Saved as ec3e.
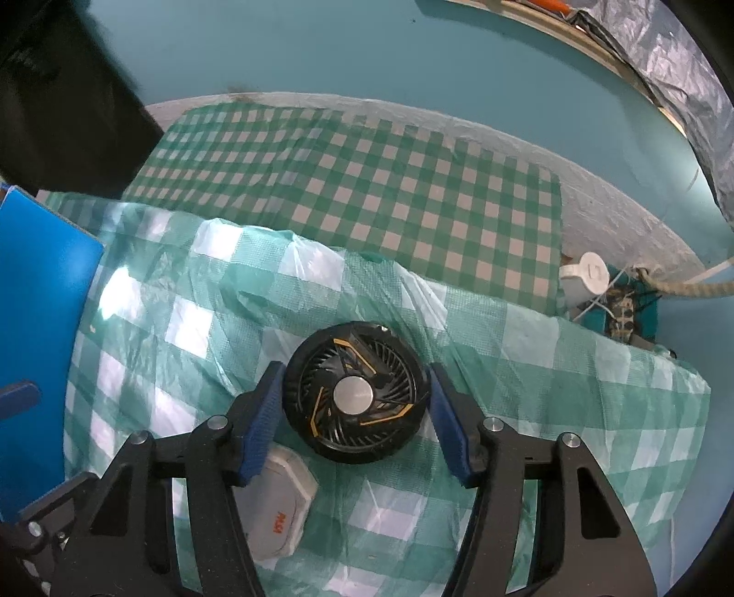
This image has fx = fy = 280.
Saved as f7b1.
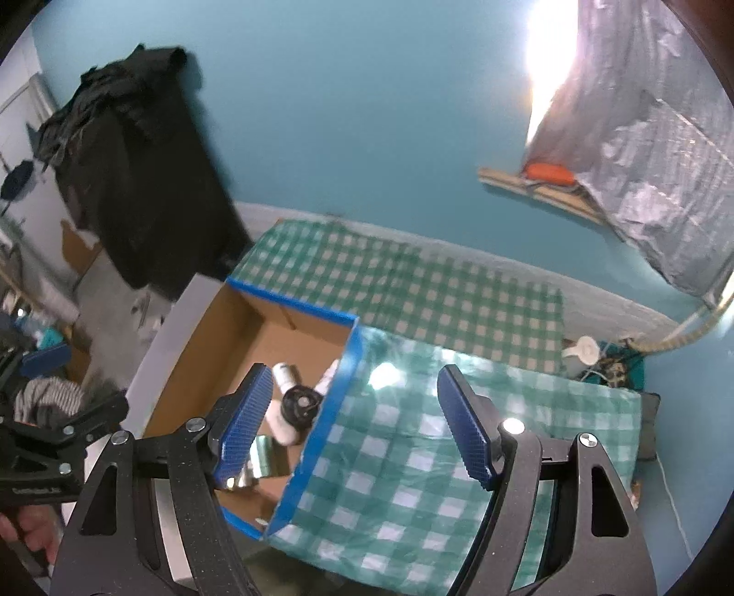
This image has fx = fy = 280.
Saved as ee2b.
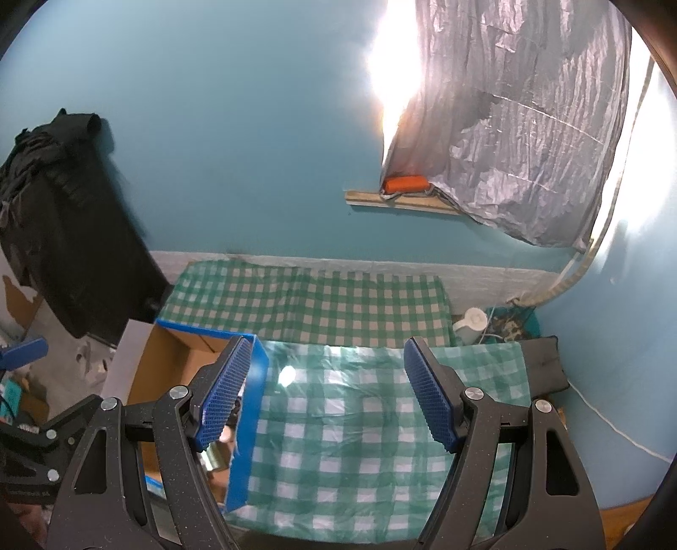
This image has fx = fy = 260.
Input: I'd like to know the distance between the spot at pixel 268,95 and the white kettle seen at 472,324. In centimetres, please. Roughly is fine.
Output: 114cm
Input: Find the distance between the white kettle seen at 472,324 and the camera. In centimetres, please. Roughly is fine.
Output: 100cm
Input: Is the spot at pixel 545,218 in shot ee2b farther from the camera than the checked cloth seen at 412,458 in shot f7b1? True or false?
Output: True
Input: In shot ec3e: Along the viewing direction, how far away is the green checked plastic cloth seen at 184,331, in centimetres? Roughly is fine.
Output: 14cm
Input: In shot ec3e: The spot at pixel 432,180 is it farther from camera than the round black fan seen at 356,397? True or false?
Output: True
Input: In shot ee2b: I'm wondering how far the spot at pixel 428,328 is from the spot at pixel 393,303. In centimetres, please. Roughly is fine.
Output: 17cm
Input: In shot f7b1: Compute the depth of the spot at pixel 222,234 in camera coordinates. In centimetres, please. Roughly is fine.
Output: 118cm
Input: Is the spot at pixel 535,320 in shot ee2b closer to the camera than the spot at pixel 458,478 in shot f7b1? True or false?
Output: False
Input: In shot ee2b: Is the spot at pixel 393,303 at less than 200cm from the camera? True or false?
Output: True
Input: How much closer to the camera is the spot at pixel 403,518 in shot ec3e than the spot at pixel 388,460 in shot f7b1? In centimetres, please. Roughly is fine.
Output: 24cm
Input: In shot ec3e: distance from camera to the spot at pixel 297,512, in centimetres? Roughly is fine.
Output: 10cm
